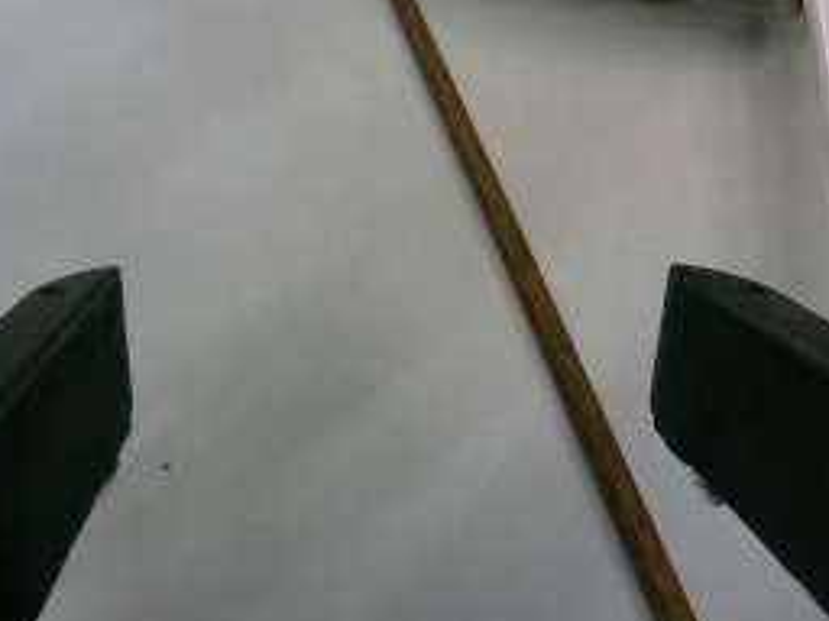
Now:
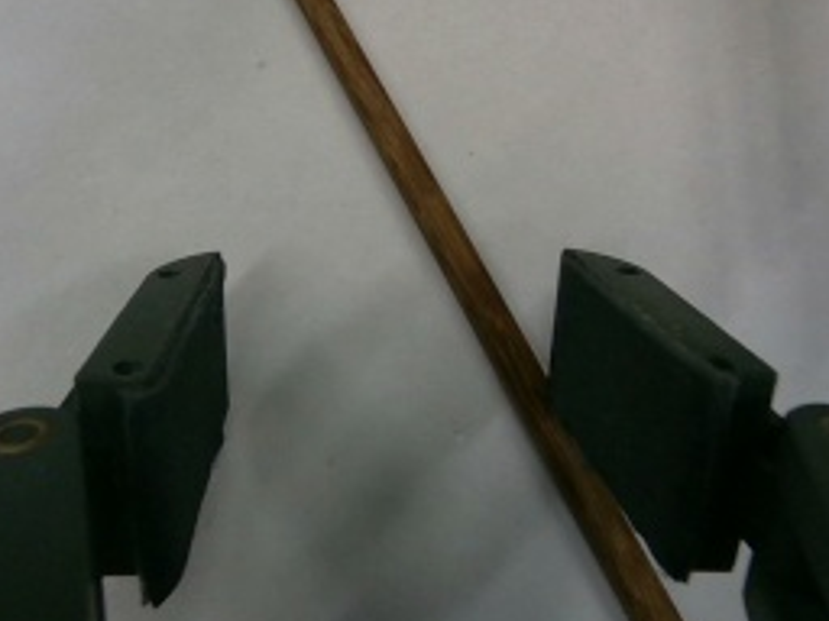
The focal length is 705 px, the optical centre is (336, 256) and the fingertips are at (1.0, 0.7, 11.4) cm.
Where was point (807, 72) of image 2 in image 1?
[807, 209]
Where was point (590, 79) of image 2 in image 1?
[649, 196]
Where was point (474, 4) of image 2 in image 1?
[568, 132]
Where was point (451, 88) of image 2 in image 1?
[548, 191]
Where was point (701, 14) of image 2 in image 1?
[732, 158]
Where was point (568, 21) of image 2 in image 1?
[635, 152]
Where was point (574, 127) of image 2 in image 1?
[635, 230]
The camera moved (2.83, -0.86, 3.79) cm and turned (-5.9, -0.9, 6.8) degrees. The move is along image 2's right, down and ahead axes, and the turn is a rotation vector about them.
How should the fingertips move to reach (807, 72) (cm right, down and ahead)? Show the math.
In image 1: (807, 209)
Lens distortion: small, but there's too little parallax to triangulate reliably
Depth by eye ≈ 12.1 cm
Right of the camera = (x − centre x) × depth / focal length = (807 − 336) × 12.1 / 705 = 8.1 cm
Down from the camera = (y − centre y) × depth / focal length = (72 − 256) × 12.1 / 705 = -3.2 cm
From the fingertips = (right, down, depth) − fingertips = (8.1, -3.2, 12.1) − (1.0, 0.7, 11.4) = (7.1, -3.9, 0.7) cm
Between the fingers? no
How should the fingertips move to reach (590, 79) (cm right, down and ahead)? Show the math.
In image 1: (649, 196)
Lens distortion: small
With the camera's turn undone = (649, 196) rotated by (5.9, 0.9, -6.8) degrees = (654, 83)
Disparity in x = 654 − 590 = 64 px
Pixels from centre = 654 − 336 = 318 px
Depth = (focal length × move right − pixels from centre × move ahead) / disparity = (705 × 2.83 − 318 × 3.79) / 64 = (1995.15 − 1205.22) / 64 = 789.93 / 64 = 12.3 cm
Right of the camera = (x − centre x) × depth / focal length = (590 − 336) × 12.3 / 705 = 4.4 cm
Down from the camera = (y − centre y) × depth / focal length = (79 − 256) × 12.3 / 705 = -3.1 cm
From the fingertips = (right, down, depth) − fingertips = (4.4, -3.1, 12.3) − (1.0, 0.7, 11.4) = (3.4, -3.8, 0.9) cm
Between the fingers? no
